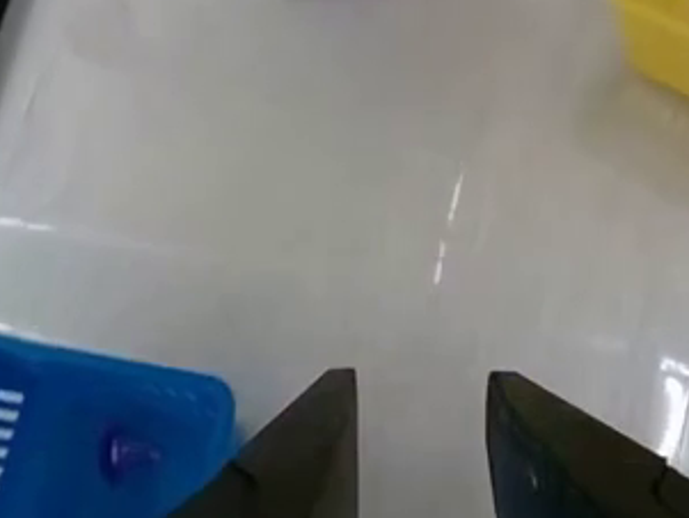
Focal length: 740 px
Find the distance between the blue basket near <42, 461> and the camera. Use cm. About 28.3 centimetres from the camera.
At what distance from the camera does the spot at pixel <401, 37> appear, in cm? I'd say 30.6 centimetres.
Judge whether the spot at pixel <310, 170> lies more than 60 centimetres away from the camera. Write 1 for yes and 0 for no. 0
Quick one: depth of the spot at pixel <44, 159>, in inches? It's 12.7 inches away.
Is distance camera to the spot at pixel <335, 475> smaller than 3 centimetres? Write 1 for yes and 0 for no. 0
